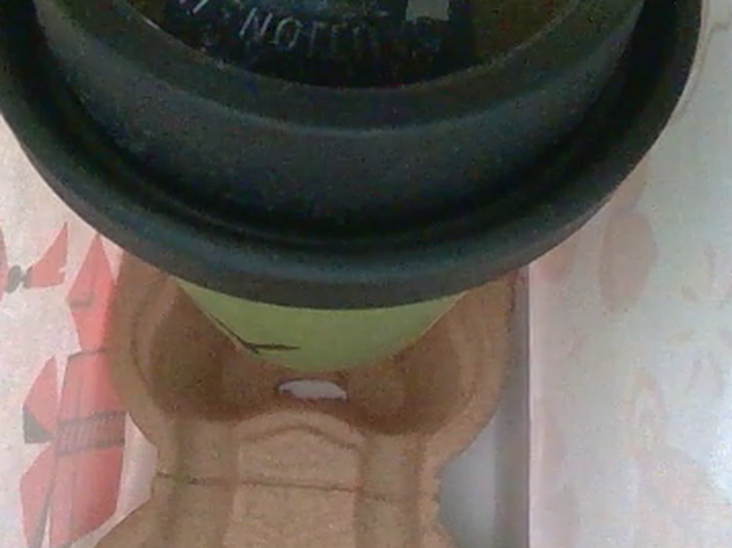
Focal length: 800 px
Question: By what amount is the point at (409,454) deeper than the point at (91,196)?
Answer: about 13.0 centimeters

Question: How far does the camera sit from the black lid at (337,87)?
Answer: about 7.3 centimeters

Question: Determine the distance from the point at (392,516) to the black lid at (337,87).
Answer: about 15.7 centimeters

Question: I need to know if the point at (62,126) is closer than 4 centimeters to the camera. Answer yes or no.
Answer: no

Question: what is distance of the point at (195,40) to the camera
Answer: about 7.3 centimeters

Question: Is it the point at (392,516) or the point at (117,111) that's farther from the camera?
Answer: the point at (392,516)

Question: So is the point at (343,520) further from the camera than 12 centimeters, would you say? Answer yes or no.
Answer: yes

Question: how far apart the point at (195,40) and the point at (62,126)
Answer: about 2.2 centimeters

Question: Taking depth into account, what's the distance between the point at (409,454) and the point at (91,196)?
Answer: about 14.7 centimeters

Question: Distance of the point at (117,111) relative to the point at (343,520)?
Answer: about 14.9 centimeters

